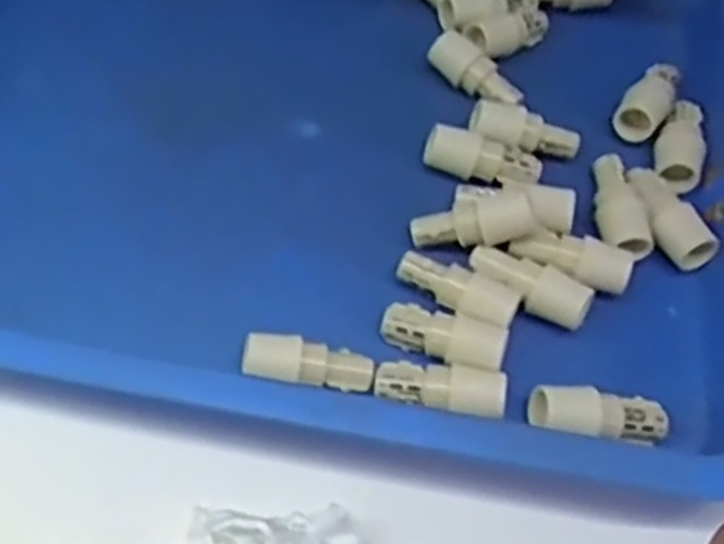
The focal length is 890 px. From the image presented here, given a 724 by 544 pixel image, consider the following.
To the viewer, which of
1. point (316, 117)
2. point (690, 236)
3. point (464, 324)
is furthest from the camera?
point (316, 117)

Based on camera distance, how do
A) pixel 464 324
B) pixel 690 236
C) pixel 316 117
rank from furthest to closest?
pixel 316 117 > pixel 690 236 > pixel 464 324

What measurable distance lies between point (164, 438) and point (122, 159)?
149mm

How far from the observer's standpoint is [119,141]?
45.2cm

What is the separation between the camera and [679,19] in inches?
20.01

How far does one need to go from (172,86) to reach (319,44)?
0.292ft

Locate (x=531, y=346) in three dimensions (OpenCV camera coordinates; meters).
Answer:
(0.075, 0.033, 0.409)

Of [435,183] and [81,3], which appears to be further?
[81,3]

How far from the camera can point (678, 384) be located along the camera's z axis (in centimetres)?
40.7

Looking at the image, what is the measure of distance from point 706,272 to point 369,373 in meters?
0.166

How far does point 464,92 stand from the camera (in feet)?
1.569

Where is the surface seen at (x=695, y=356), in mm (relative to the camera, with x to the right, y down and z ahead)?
(145, 37, 408)

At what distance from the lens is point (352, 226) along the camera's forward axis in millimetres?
434

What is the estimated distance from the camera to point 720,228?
430 millimetres

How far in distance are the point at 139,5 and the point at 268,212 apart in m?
0.162

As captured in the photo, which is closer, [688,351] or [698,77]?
[688,351]

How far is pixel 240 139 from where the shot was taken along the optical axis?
1.525 ft

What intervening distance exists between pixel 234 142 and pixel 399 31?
0.397 feet

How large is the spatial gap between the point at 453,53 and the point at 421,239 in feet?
0.375

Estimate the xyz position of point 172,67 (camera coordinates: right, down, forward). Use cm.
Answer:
(-10.5, -11.3, 48.5)

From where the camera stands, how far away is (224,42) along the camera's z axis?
501mm

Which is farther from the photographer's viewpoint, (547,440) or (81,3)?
(81,3)

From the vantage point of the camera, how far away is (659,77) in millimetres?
477
